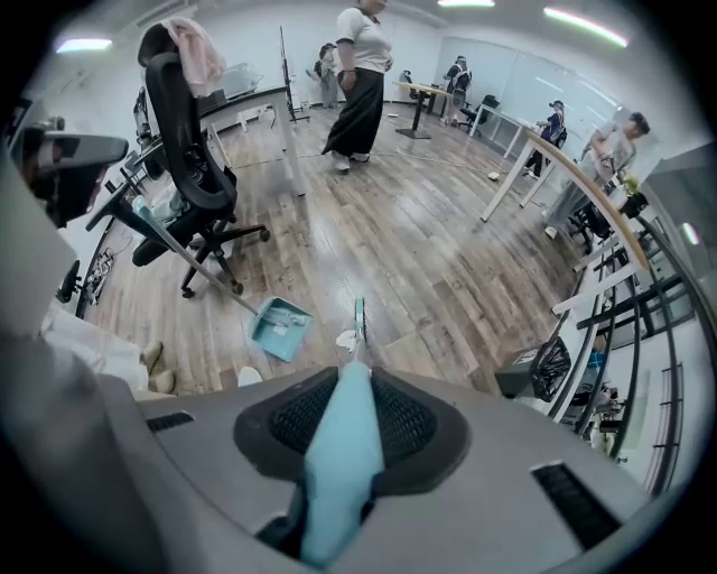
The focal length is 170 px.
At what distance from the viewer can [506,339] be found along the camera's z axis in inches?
29.87

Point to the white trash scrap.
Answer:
(347, 338)

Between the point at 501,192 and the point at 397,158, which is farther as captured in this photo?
the point at 397,158

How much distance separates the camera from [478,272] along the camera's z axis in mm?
939

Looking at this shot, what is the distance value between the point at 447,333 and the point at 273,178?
182.7 cm

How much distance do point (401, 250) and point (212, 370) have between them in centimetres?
122.8

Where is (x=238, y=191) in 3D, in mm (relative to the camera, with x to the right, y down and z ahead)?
(-1123, -864, 1283)

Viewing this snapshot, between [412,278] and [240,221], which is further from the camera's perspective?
[240,221]

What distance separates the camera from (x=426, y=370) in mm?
701

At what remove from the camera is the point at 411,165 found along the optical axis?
1483mm

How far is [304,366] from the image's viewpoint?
0.694 m

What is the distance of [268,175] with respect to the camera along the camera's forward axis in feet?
4.519

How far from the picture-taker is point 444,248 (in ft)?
3.309

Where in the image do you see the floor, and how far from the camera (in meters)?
(449,258), 0.976 meters

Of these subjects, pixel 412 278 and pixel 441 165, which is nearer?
pixel 412 278

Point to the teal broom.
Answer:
(335, 461)

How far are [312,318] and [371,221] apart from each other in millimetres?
719

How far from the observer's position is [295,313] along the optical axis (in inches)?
30.54

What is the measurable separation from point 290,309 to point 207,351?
52.9 centimetres

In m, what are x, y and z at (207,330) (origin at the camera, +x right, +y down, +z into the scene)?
(-0.821, 0.256, 0.734)
